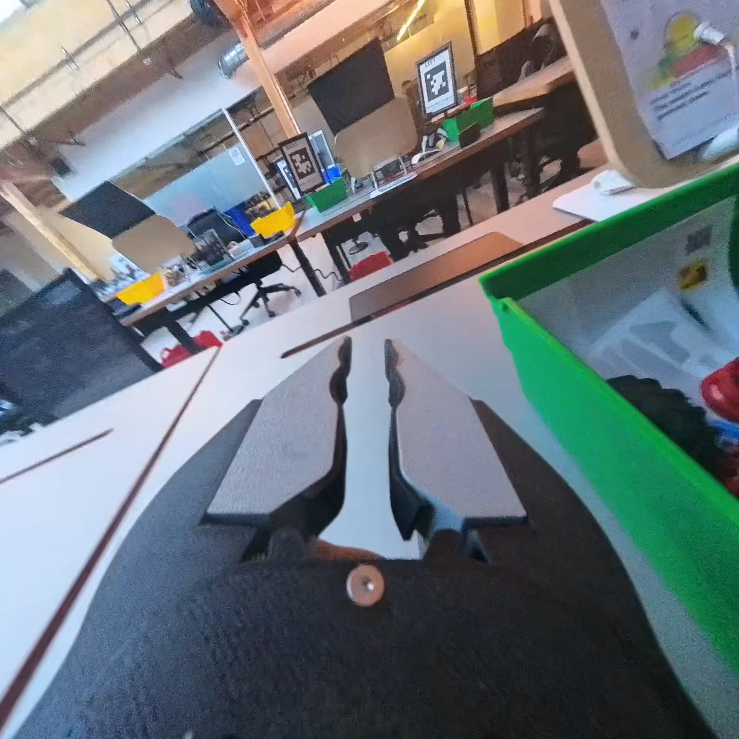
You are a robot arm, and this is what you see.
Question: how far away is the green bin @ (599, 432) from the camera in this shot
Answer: I'd say 4.7in.

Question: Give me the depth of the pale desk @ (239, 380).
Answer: It's roughly 18.0in from the lens.

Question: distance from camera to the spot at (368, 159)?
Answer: The spot at (368, 159) sits about 57.1in away.

